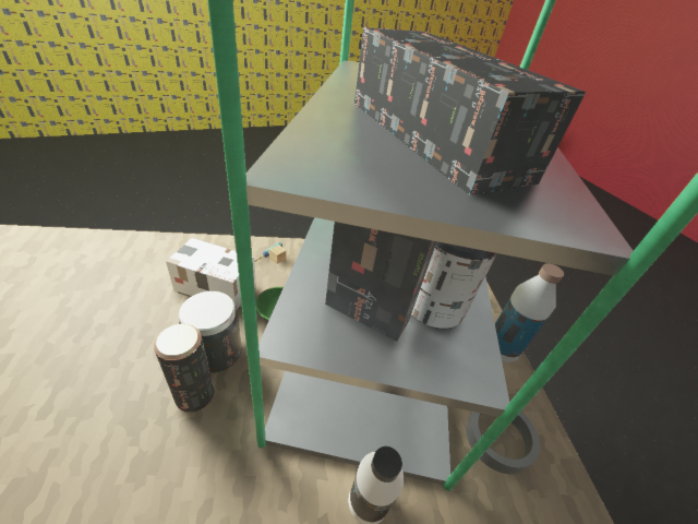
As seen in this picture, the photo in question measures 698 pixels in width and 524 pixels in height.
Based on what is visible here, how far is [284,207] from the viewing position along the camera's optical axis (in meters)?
0.23

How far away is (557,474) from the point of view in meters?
0.49

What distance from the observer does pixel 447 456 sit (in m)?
0.48

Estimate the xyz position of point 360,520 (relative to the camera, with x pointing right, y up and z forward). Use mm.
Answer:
(13, -302, 420)

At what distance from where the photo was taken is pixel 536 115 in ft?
0.75

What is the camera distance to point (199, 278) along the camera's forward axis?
24.15 inches

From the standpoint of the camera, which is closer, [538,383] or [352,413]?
[538,383]

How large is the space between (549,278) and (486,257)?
0.25m

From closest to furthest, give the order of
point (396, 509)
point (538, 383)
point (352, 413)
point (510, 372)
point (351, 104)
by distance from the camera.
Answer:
1. point (538, 383)
2. point (351, 104)
3. point (396, 509)
4. point (352, 413)
5. point (510, 372)

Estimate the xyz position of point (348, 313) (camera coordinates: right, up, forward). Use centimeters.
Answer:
(-0.1, -5.7, 39.7)

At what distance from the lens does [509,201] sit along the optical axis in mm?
252

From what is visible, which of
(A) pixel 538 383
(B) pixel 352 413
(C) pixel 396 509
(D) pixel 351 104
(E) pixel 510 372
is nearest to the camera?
(A) pixel 538 383

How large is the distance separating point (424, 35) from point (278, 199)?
0.23 meters

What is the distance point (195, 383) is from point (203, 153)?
253.9cm

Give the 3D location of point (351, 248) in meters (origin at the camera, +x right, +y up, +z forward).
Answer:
(0.003, 0.013, 0.342)

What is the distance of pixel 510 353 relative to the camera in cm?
61.2

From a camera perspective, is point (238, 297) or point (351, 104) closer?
point (351, 104)

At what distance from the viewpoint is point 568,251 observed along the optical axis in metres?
0.22

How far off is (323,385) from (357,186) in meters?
0.38

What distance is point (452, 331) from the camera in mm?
402

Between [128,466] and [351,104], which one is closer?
[351,104]

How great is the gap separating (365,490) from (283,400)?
0.18 metres

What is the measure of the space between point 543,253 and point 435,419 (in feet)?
1.24
